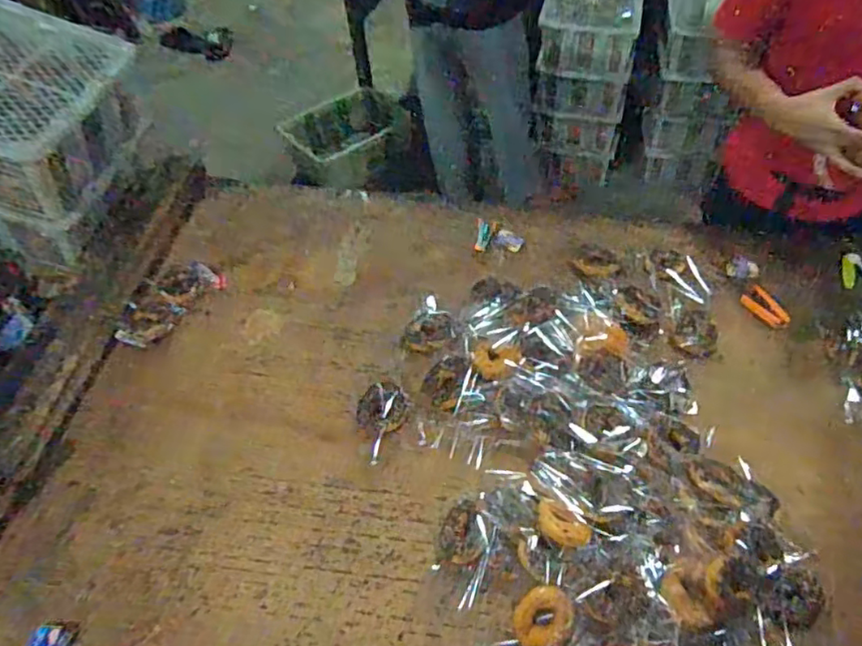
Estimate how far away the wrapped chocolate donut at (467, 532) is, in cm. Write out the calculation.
Opposite edges: (464, 498), (464, 567)
Actual size ≈ 10.6 cm
Size in pixels = 567 − 498 = 69 px
Focal length ≈ 620 px
Distance from the camera = focal length × actual size ÷ size in pixels = 620 × 10.6 ÷ 69 = 95.2 cm
